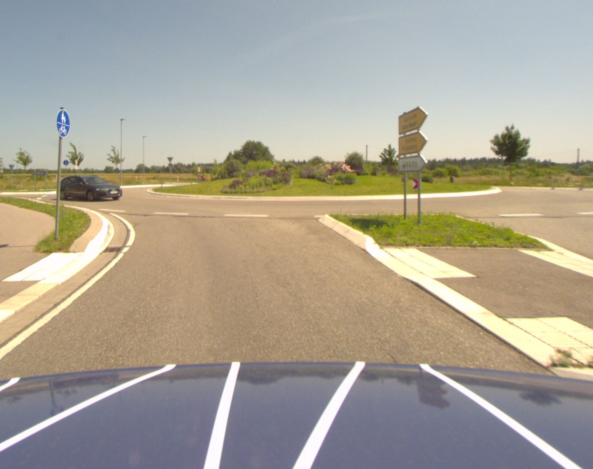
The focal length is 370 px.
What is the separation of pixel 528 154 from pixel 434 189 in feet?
96.7

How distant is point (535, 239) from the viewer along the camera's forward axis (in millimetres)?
9413

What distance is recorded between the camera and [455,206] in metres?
16.5

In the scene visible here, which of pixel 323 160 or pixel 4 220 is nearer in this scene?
pixel 4 220

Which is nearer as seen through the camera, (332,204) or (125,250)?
(125,250)

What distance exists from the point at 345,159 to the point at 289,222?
18.7 metres

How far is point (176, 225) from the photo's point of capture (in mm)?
11006

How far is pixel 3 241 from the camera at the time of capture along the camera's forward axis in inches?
327

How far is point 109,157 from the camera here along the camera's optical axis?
5342 centimetres

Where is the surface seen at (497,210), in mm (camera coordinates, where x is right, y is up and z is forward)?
(7302, 1010, 15210)

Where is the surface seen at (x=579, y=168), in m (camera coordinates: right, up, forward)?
(53.81, 13.59, 80.76)

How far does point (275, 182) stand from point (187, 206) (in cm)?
838

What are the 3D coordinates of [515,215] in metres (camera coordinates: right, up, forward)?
(7.22, 0.77, 13.92)

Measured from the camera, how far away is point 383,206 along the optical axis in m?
16.3

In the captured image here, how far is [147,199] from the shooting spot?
798 inches

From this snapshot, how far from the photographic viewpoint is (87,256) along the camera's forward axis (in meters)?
6.72

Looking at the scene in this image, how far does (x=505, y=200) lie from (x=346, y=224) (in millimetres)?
13111

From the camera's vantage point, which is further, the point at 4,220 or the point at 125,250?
the point at 4,220

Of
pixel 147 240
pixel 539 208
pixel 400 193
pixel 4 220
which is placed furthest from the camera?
pixel 400 193

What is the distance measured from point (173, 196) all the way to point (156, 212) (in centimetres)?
740

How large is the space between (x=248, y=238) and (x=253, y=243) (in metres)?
0.56

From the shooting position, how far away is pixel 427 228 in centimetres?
955

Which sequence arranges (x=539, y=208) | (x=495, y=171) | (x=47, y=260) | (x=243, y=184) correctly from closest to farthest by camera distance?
(x=47, y=260)
(x=539, y=208)
(x=243, y=184)
(x=495, y=171)
